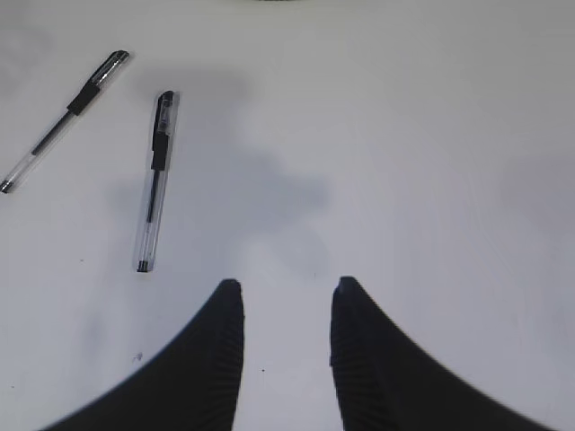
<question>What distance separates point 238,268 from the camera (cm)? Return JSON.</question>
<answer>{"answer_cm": 35.0}</answer>
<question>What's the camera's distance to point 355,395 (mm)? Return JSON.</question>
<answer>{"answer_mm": 93}</answer>
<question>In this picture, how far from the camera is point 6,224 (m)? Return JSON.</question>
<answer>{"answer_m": 0.350}</answer>
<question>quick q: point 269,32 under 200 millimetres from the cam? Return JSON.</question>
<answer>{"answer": false}</answer>
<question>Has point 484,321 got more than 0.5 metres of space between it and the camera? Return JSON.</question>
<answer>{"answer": false}</answer>
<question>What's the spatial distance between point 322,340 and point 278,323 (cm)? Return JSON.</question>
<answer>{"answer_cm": 3.6}</answer>
